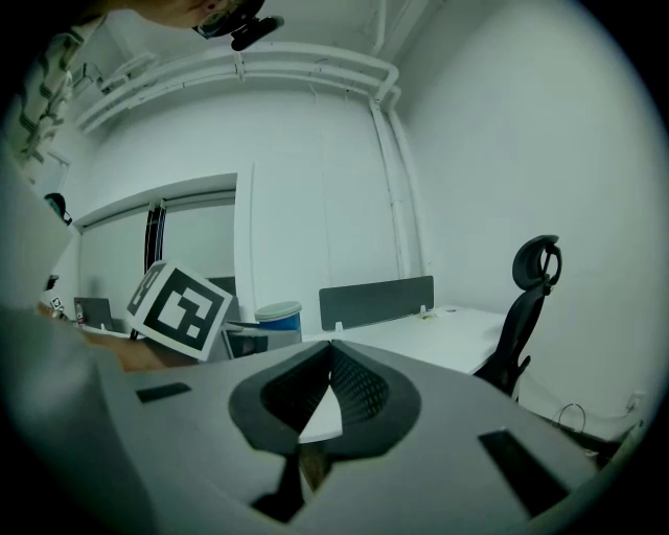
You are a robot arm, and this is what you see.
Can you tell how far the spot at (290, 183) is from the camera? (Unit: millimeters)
~963 millimeters.
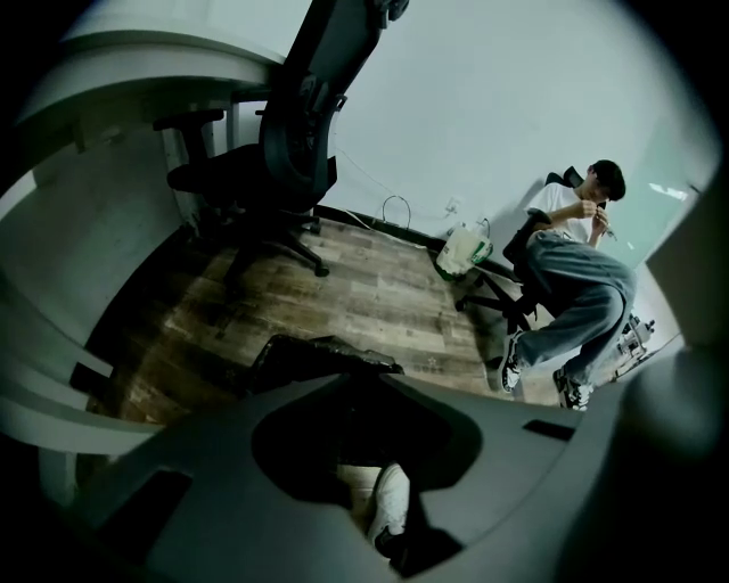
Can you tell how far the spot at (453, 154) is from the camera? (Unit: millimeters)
~759 millimeters.
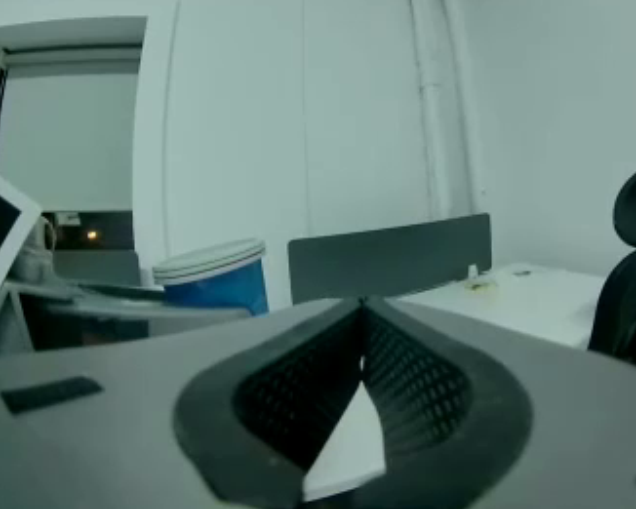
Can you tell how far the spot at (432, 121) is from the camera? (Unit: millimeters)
~1031 millimeters.
